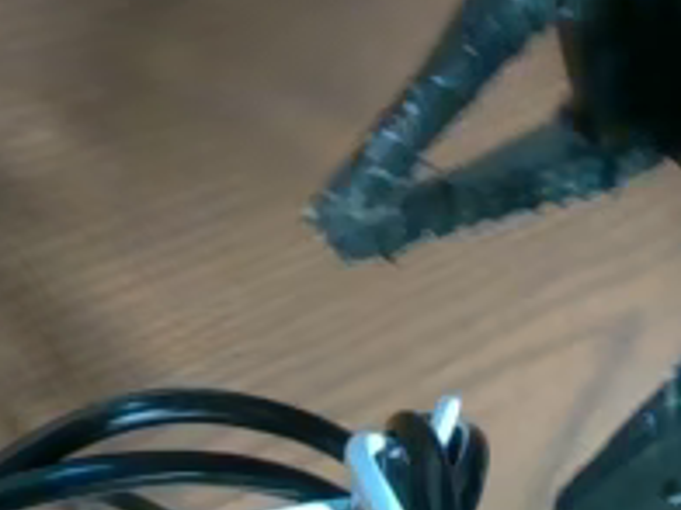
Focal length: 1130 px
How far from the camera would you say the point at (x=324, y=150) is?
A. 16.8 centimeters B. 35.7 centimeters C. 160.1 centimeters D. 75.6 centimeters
B
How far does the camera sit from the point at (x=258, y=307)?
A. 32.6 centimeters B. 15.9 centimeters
A
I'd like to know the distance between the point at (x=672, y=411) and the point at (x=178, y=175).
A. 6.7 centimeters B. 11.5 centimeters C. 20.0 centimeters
C
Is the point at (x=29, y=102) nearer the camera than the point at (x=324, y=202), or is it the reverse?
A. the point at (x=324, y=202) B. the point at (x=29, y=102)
A
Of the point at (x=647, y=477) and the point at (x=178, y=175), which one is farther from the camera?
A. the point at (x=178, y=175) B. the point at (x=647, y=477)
A
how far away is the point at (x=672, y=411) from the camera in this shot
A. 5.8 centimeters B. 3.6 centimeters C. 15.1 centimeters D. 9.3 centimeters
C
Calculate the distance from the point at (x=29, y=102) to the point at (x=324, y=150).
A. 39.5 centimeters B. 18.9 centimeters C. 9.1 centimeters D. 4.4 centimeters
C
